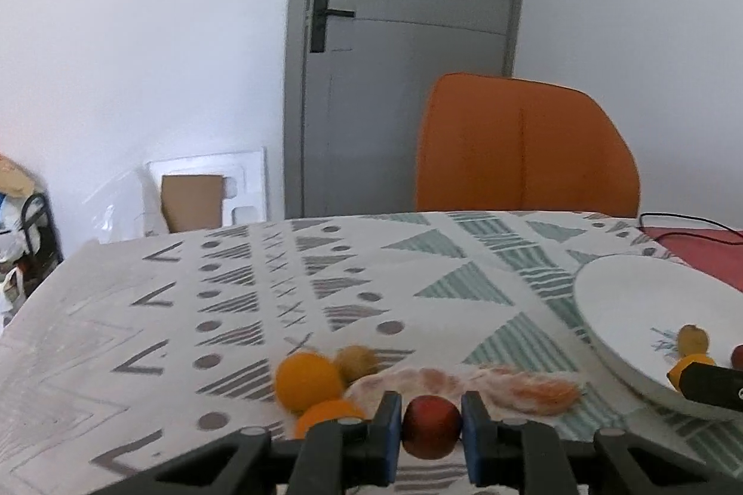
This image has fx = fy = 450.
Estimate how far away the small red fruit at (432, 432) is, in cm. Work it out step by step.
Real span ≈ 2.0 cm
Opposite edges: (432, 395), (432, 460)
Apparent span = 460 − 395 = 65 px
Depth = focal length × real span ÷ apparent span = 450 × 2.0 ÷ 65 = 13.8 cm
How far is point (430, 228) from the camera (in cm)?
47.6
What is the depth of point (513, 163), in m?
0.79
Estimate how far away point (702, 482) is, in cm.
6.5
